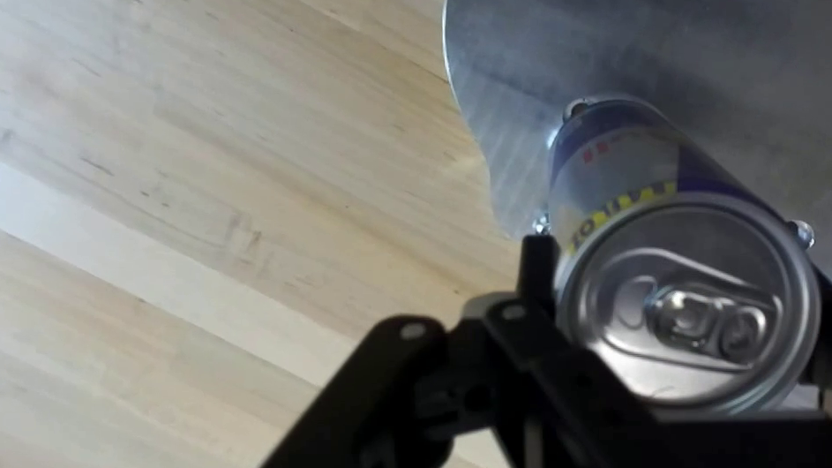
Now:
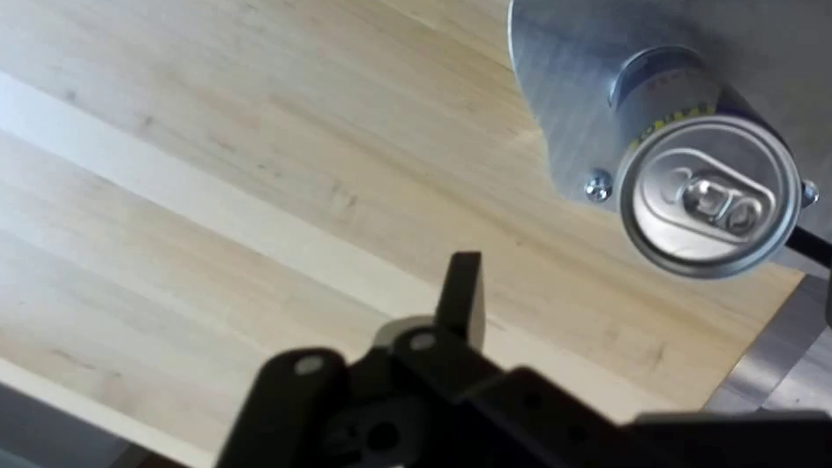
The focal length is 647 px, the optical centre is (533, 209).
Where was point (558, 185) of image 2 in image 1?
[503, 222]
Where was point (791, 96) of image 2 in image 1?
[783, 118]
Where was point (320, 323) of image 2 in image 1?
[215, 385]
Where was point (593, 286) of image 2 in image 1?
hidden
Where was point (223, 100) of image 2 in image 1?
[99, 111]
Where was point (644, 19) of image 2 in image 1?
[607, 21]
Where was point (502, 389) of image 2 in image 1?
on the gripper
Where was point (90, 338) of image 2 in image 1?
out of view
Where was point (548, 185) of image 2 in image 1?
[492, 222]
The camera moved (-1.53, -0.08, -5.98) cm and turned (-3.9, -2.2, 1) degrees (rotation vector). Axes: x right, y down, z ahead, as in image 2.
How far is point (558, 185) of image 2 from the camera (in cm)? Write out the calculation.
In image 1: (503, 222)
Lens distortion: small
Corrected for the turn = (503, 222) rotated by (3.9, 2.2, -1) degrees = (528, 178)
Shift in x = 528 - 558 = -30 px
Pixels from centre = 528 - 533 = -5 px
Depth = (focal length * move right - pixels from centre * move ahead) / shift = (647 * (-1.53) - (-5) * (-5.98)) / (-30) = (-989.91 - 29.9) / (-30) = -1019.81 / (-30) = 34.0 cm
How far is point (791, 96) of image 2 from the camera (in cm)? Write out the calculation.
In image 1: (783, 118)
Lens distortion: small
Corrected for the turn = (783, 118) rotated by (3.9, 2.2, -1) degrees = (813, 66)
Shift in y = 66 - 96 = -30 px
Pixels from centre = 66 - 209 = -143 px
Depth = (focal length * move down - pixels from centre * move ahead) / shift = (647 * (-0.08) - (-143) * (-5.98)) / (-30) = (-51.76 - 855.14) / (-30) = -906.9 / (-30) = 30.2 cm
